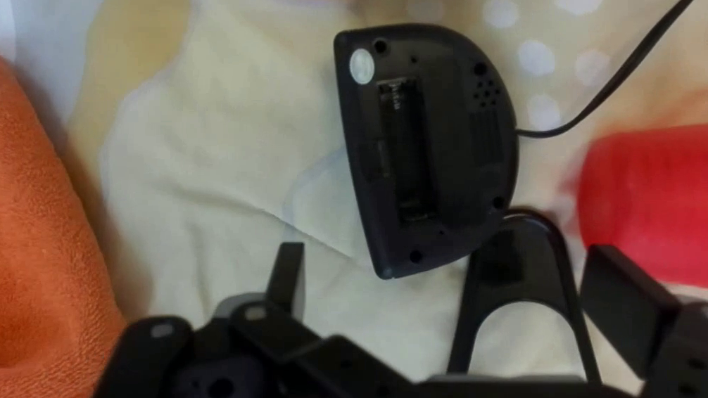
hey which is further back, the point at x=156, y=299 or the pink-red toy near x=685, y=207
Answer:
The point at x=156, y=299
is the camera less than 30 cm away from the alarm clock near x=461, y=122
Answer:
Yes
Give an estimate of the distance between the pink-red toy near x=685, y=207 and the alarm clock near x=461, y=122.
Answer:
8 cm
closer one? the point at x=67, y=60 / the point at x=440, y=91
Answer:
The point at x=440, y=91
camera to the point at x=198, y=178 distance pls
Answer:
25 cm
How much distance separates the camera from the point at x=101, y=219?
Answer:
25 cm
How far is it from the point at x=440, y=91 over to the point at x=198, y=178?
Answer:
12 cm
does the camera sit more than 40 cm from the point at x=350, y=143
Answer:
No
